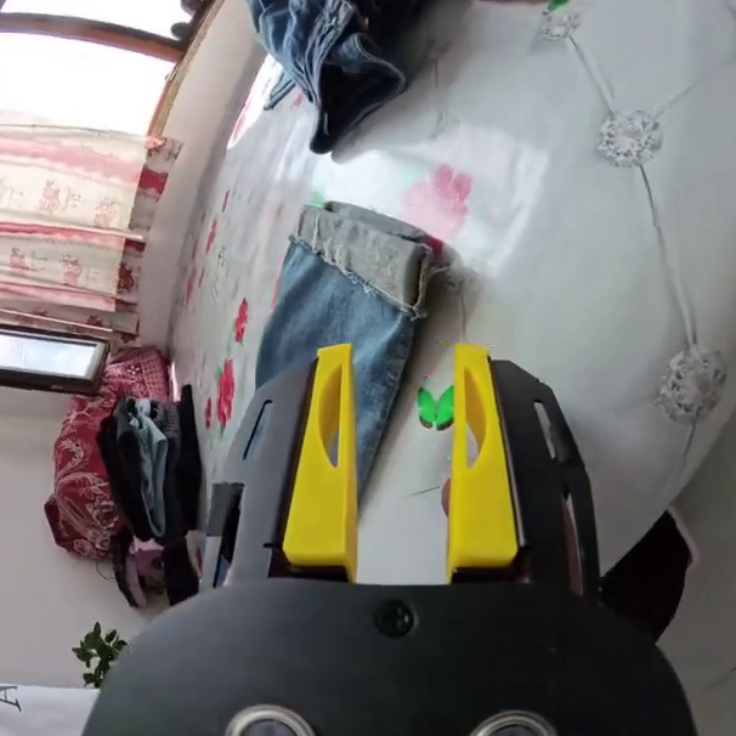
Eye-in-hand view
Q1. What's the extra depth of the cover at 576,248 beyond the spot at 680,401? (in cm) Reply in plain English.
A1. That's about 4.2 cm.

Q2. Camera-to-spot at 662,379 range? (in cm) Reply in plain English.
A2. Close to 11.2 cm.

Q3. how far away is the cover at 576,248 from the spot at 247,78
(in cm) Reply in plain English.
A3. roughly 207.4 cm

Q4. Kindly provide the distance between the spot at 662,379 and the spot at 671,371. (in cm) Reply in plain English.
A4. Best guess: 0.5 cm.

